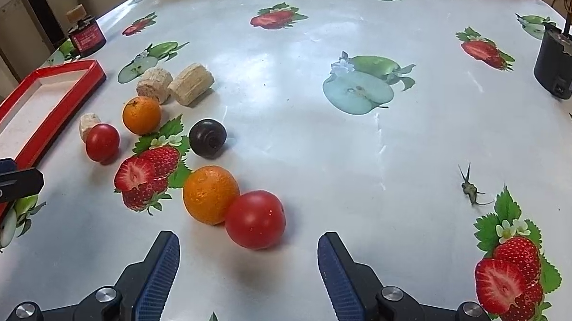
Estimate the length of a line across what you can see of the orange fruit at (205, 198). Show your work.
Actual size ≈ 3.3 cm
Edge pixels: (194, 218), (223, 169)
Apparent size = √((223 - 194)² + (218 - 169)²) = 57 px
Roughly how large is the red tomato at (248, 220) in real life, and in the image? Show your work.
Actual size ≈ 3.2 cm
Edge pixels: (224, 225), (284, 215)
Apparent size = √((284 - 224)² + (225 - 215)²) = 61 px
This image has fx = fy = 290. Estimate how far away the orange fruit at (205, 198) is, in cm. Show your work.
Depth = focal length · actual size / apparent size = 290 · 3.3 / 57 = 16.8 cm
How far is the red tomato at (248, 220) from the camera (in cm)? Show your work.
Depth = focal length · actual size / apparent size = 290 · 3.2 / 61 = 15.2 cm
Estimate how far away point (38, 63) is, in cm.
177.8
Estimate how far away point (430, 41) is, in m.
0.26
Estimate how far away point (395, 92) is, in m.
0.22
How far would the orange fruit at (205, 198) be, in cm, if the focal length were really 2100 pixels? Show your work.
Depth = focal length · actual size / apparent size = 2100 · 3.3 / 57 = 121.6 cm
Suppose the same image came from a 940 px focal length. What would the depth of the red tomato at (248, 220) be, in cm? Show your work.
Depth = focal length · actual size / apparent size = 940 · 3.2 / 61 = 49.3 cm
